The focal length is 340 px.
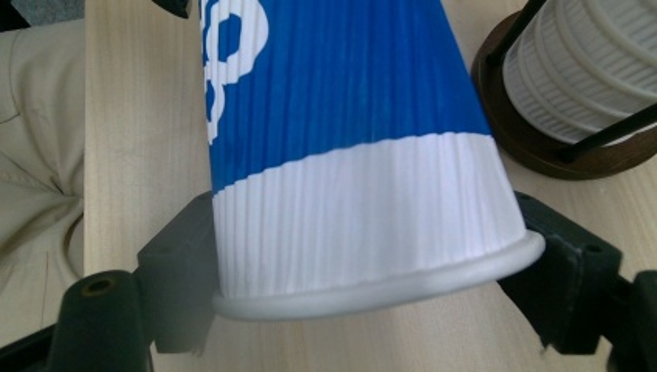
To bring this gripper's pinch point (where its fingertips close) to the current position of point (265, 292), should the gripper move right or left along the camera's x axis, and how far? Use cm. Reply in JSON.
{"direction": "left", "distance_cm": 1.9}

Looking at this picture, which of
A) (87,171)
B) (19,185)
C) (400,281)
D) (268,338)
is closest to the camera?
(400,281)

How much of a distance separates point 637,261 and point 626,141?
62 mm

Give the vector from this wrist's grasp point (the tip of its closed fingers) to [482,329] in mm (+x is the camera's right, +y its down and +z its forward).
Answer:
(68, 65, 53)

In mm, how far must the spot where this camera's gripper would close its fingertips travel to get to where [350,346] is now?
89

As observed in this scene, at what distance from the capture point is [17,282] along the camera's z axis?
24.3 cm

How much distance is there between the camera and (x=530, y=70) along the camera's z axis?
16.3 cm

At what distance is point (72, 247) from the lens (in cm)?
26.5

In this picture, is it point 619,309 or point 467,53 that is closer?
point 619,309

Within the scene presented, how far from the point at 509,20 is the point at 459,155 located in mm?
194

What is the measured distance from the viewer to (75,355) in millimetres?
46

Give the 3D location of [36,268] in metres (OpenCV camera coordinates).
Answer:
(-0.216, 0.062, 0.248)

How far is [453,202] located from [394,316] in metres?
0.134

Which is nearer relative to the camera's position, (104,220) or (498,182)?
(498,182)

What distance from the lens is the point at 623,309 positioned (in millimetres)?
62

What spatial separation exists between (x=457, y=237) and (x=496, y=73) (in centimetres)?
17.1

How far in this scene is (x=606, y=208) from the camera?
0.180 metres

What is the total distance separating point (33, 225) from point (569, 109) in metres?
0.367

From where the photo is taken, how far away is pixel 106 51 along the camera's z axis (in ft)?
0.681

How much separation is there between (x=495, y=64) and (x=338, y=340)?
6.68 inches

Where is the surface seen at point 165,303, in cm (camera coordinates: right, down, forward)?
(-3.0, 2.2, 6.2)

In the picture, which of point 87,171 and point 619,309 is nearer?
point 619,309

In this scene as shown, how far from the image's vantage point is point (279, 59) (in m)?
0.051

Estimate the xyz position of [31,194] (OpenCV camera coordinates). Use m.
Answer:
(-0.240, 0.007, 0.270)

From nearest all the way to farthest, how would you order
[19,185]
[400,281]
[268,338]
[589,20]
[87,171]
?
[400,281] < [589,20] < [268,338] < [87,171] < [19,185]

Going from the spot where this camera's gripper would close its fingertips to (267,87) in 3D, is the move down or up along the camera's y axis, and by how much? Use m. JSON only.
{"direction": "up", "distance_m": 0.021}

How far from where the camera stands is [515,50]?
0.173 metres
